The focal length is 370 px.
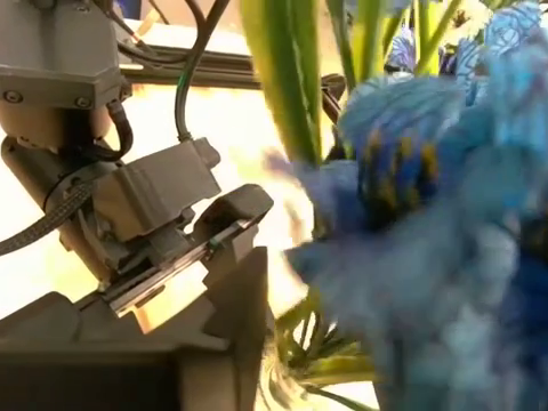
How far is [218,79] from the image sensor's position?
563mm

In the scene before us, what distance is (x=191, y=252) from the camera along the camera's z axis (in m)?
0.231

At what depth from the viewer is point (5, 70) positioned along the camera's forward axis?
0.502ft

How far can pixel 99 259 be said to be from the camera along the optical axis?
0.199m

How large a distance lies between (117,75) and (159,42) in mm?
458

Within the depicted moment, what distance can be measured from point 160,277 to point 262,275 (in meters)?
0.152

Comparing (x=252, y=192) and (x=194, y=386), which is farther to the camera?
(x=252, y=192)

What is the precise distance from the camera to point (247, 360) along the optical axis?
69mm

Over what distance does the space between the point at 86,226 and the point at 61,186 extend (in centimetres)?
3.0

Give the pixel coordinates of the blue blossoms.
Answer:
(466,194)

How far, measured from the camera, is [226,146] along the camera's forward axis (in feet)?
1.567

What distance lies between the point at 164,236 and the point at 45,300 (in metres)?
0.064

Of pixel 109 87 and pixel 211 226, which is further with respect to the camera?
pixel 211 226

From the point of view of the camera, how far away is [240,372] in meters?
0.063

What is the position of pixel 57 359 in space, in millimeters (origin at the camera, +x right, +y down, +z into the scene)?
(-20, 14, 34)

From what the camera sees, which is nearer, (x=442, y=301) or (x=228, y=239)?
(x=442, y=301)

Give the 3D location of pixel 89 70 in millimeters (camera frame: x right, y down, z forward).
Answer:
(-84, -62, 169)

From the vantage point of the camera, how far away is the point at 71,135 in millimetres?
195
